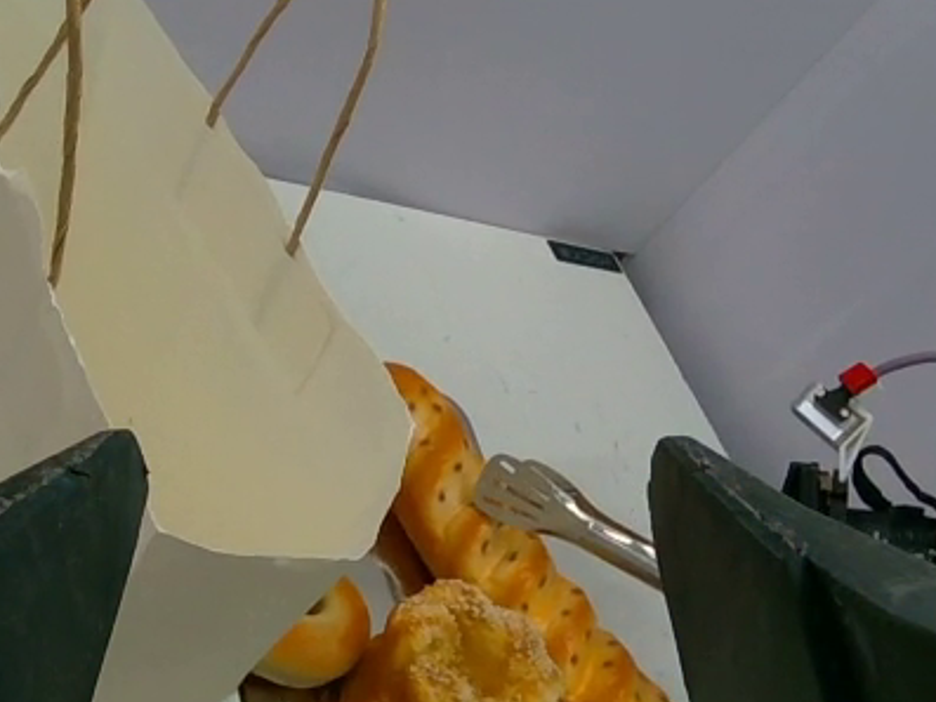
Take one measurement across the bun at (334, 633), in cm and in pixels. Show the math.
Physical span ≈ 6.8 cm
Endpoints: (288, 683), (364, 603)
Span in the image = √((364 − 288)² + (683 − 603)²) = 110 px
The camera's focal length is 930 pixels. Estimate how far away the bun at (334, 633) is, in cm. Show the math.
Distance from the camera = focal length × physical span ÷ span in the image = 930 × 6.8 ÷ 110 = 57.5 cm
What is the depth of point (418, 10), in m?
0.79
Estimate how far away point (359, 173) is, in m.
0.92
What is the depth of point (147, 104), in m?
0.40
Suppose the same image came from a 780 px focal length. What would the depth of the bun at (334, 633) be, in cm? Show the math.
Distance from the camera = focal length × physical span ÷ span in the image = 780 × 6.8 ÷ 110 = 48.2 cm
